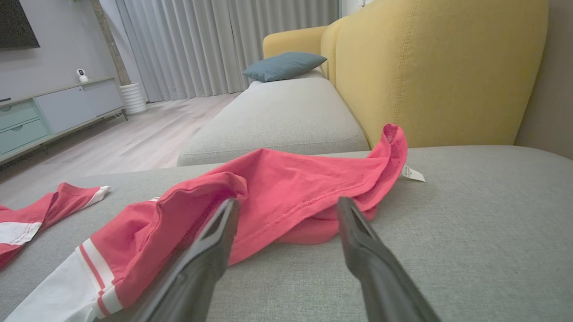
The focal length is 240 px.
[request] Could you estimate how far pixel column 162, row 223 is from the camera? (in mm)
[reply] 204 mm.
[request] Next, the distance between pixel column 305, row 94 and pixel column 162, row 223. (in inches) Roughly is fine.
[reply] 39 in.
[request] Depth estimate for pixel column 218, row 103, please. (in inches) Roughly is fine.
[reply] 127 in.
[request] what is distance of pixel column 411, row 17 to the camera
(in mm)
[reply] 498 mm.
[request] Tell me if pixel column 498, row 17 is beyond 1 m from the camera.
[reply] Nope.
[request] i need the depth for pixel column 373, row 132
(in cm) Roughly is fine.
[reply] 67 cm.
